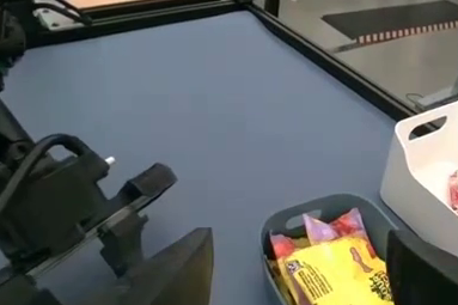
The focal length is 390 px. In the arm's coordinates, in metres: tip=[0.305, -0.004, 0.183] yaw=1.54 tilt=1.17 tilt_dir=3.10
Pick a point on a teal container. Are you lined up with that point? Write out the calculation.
Teal container: at (343, 294)
Where the gripper would land if it went straight down: below the picture
Gap right in the picture ~ 0.044 m
Gap up in the picture ~ 0.067 m
Picture right, in the arm's axes = (cos(yaw), sin(yaw)) = (cos(1.54), sin(1.54)) = (0.031, 1.000)
Picture up, in the arm's axes = (-sin(yaw), cos(yaw)) = (-1.000, 0.031)
Move = gap right * picture right + gap up * picture up = 0.044 * (0.031, 1.000) + 0.067 * (-1.000, 0.031) = (-0.066, 0.046) m
Target = tip + move = (0.305, -0.004) + (-0.066, 0.046) = (0.239, 0.042) m
Distance to move = sqrt((-0.066)**2 + 0.046**2) = 0.080 m
Lined up (within 0.02 m)? 0.080 >= 0.02, so no
